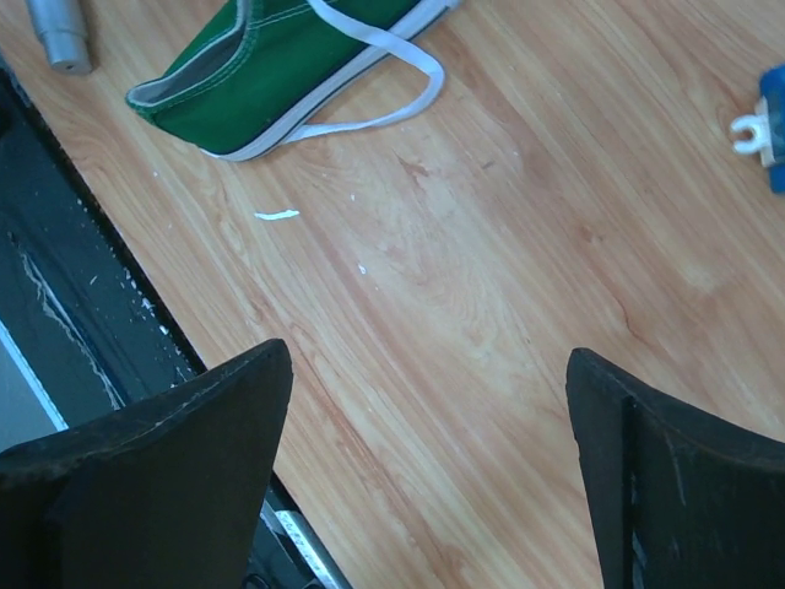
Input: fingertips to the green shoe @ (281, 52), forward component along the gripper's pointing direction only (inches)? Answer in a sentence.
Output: The gripper's remaining advance to be level with the green shoe @ (281, 52) is 8.5in.
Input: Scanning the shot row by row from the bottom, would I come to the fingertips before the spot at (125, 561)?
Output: No.
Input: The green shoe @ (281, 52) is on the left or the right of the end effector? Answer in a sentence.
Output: To bring the tool in line with the green shoe @ (281, 52), nudge it left.
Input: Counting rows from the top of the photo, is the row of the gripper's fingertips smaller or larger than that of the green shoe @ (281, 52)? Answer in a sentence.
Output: The row number is larger for the gripper's fingertips.
